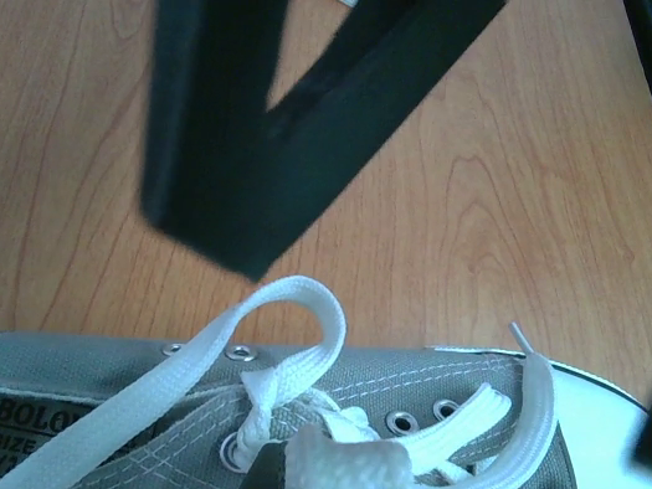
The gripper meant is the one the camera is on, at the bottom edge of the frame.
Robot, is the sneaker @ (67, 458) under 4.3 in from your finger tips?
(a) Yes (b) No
a
